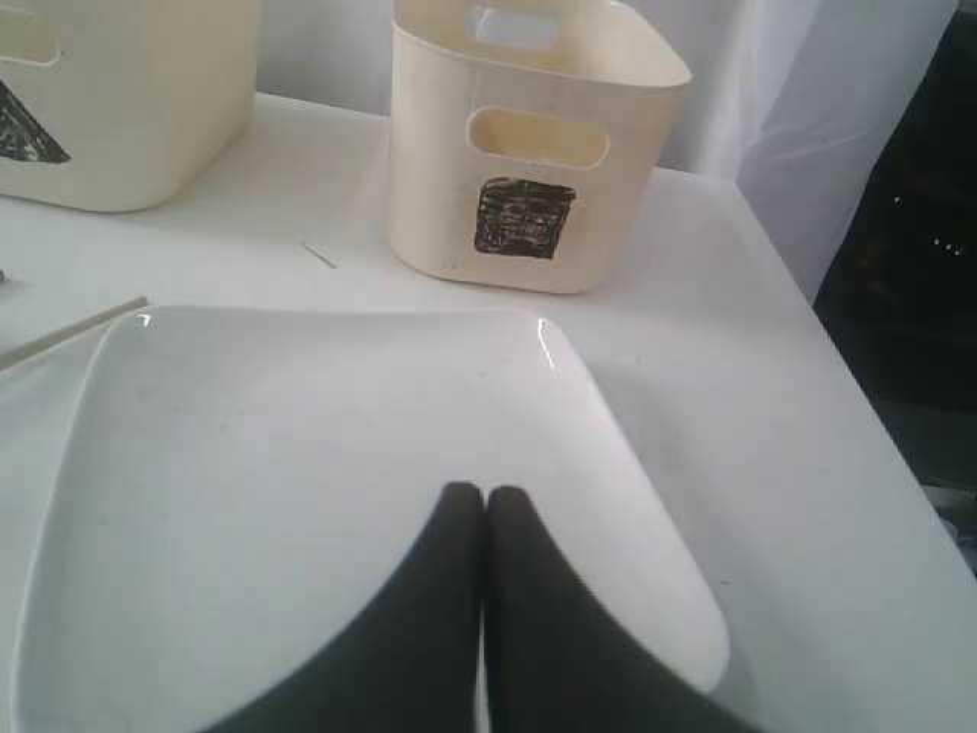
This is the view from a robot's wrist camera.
claw tip to the plate seen at (307, 489) distance	9.0 inches
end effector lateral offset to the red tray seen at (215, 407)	not in this picture
the square bin seen at (527, 145) from gripper fingertips	17.0 inches
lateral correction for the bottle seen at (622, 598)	bottle not visible
